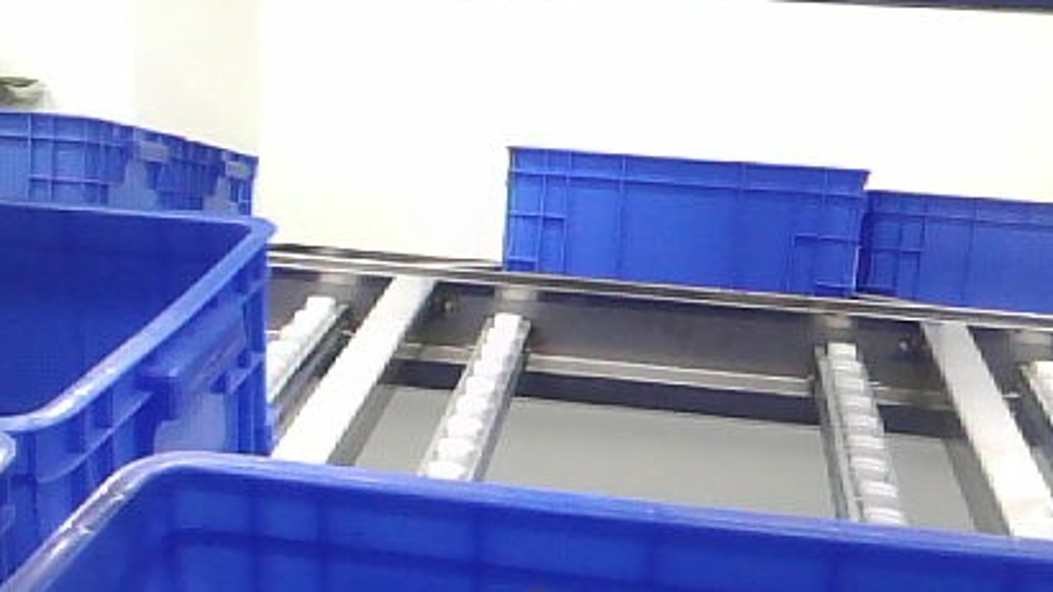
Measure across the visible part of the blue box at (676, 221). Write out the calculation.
Real size ≈ 41.4 cm
Edges: (507, 210), (857, 233)
Size in pixels = √((857 - 507)² + (233 - 210)²) = 351 px
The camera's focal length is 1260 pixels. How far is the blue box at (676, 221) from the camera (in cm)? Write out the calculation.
Distance = focal length × real size / size in pixels = 1260 × 41.4 / 351 = 148.6 cm
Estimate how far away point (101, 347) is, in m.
0.87
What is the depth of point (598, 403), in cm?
116.1
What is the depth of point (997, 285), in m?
1.79
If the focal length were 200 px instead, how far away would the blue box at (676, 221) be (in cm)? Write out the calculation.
Distance = focal length × real size / size in pixels = 200 × 41.4 / 351 = 23.6 cm
